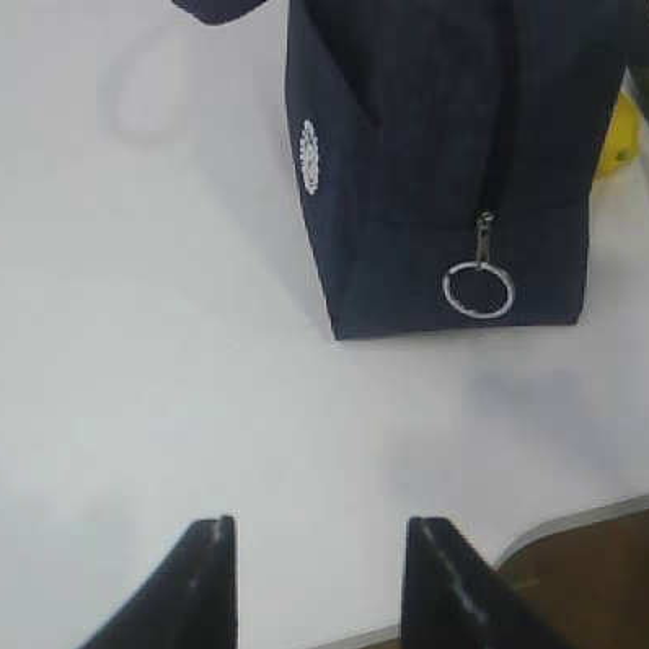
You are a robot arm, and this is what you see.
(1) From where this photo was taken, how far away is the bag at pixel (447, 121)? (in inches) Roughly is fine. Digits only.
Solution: 12
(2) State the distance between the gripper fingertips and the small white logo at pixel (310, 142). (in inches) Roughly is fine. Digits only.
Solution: 12
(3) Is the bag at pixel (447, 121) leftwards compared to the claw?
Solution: no
